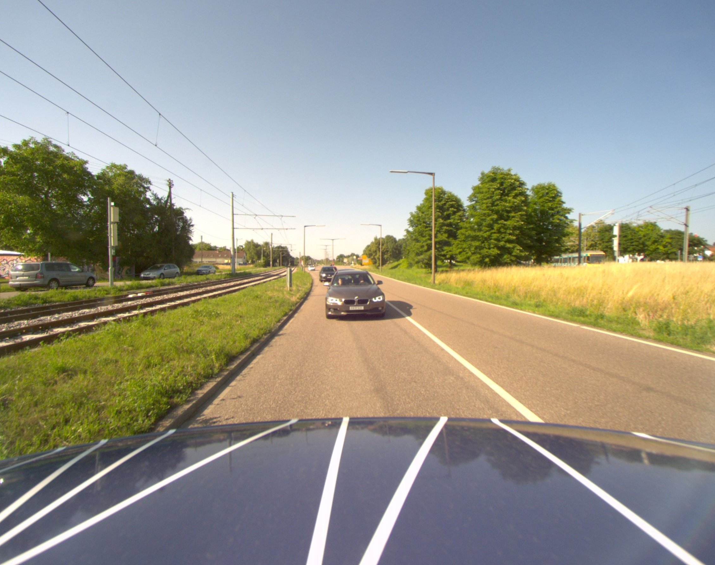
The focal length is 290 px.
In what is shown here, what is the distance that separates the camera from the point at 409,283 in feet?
88.7

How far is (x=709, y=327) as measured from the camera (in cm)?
589

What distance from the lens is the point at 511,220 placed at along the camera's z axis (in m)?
27.2

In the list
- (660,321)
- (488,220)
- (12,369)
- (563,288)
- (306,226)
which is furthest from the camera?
(306,226)

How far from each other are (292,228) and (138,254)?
58.6 feet

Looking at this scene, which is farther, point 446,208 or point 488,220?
point 446,208

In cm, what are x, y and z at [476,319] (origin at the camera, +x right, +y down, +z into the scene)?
(360, 111, 896)

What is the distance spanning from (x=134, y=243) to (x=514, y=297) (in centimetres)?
3508

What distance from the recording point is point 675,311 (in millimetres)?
7422

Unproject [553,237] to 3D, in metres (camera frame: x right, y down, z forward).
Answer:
(20.13, -4.72, 30.42)

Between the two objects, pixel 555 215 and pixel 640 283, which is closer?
pixel 640 283

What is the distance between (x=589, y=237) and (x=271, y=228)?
250 ft

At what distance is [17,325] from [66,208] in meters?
30.6

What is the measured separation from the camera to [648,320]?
25.0 ft

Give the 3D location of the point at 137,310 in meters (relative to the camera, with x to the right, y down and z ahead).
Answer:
(-7.44, 0.93, 9.55)

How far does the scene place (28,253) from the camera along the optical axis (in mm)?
28080

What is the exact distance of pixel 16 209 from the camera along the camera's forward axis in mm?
22314

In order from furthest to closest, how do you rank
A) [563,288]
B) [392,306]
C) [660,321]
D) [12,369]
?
1. [563,288]
2. [392,306]
3. [660,321]
4. [12,369]

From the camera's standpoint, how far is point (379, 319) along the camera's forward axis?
884 centimetres

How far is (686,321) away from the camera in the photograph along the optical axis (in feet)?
22.3

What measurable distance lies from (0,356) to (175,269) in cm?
2808

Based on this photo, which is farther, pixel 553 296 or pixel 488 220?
pixel 488 220

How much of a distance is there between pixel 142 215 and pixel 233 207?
35.4 feet
